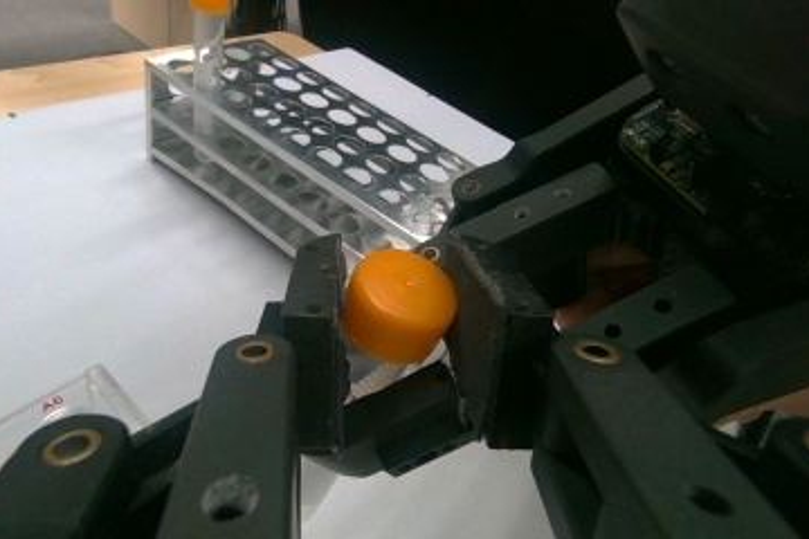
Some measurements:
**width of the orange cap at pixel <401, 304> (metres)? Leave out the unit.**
0.022

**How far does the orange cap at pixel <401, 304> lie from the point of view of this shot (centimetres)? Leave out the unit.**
9.5

